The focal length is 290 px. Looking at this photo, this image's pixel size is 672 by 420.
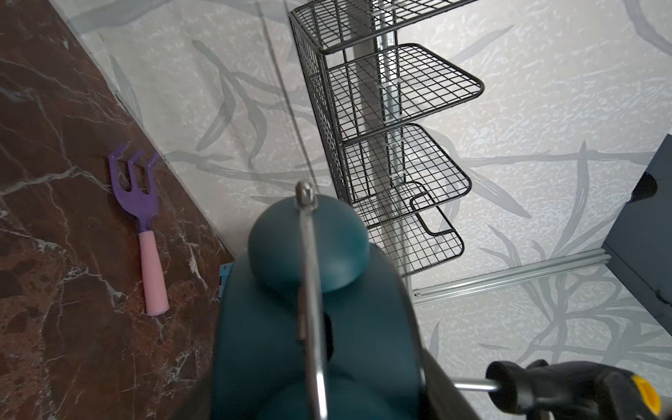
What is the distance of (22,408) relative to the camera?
222 millimetres

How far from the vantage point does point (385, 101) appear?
44.9 centimetres

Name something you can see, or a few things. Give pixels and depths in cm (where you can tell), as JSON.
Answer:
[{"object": "alarm", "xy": [315, 345]}, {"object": "purple fork", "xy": [136, 208], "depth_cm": 37.2}]

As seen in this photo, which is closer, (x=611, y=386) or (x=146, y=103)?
(x=611, y=386)

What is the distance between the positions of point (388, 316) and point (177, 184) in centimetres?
51.1

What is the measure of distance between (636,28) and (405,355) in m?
0.67

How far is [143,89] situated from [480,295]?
93.6cm

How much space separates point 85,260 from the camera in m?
0.30

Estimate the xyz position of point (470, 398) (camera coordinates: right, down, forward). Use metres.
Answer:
(0.318, 0.420, 0.717)

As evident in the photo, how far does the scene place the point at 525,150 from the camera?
603mm

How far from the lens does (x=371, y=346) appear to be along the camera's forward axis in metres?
0.07

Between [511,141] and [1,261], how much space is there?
73.8 centimetres

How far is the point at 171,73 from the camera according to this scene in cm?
41.9

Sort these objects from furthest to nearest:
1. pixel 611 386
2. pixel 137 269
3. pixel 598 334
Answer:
pixel 598 334, pixel 137 269, pixel 611 386

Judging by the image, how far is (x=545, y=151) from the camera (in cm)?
60.9

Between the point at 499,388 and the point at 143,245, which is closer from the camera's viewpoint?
the point at 499,388

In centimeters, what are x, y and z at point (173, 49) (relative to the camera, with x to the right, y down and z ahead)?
(-23.6, -21.8, 40.0)

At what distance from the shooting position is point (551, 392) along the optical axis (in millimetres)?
141
